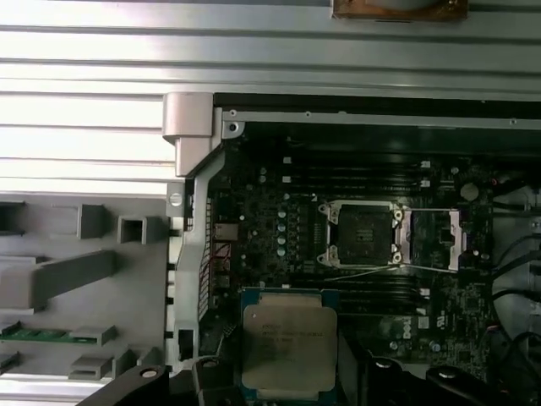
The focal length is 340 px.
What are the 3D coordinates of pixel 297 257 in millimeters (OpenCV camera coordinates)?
(32, 55, 364)

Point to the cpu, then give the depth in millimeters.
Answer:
[287, 334], 150 millimeters

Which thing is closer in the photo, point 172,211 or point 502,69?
point 172,211

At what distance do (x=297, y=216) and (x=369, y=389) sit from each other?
269 mm

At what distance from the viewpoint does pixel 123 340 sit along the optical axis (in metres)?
0.385

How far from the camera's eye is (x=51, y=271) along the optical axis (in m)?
0.275

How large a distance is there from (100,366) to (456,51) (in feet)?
1.778

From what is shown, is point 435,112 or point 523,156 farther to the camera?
point 523,156

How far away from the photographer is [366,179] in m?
0.368

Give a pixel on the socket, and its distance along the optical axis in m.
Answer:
[363, 238], 0.367 m

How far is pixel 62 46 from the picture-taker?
39.9 cm

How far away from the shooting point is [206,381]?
0.100 m

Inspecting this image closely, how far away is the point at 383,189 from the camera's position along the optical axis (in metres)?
0.368

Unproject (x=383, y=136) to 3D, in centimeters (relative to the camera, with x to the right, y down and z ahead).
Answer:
(10.2, -6.2, 29.8)

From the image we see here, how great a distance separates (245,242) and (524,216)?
1.053ft

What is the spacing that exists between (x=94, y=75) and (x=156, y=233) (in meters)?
0.204

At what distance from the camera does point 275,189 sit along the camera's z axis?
37.0cm

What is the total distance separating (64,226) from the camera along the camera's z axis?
38.9 centimetres
